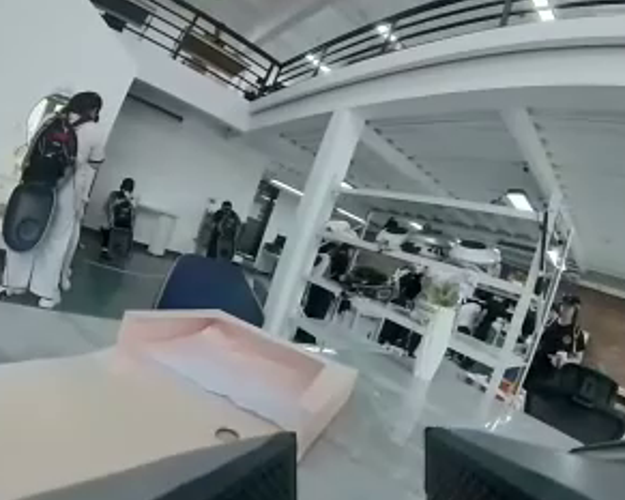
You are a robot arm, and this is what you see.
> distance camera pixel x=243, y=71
4.693 metres
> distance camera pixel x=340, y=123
2.884 metres
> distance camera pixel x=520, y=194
2.888 metres
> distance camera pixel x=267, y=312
2.871 metres
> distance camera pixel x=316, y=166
2.959 metres
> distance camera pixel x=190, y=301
1.075 metres
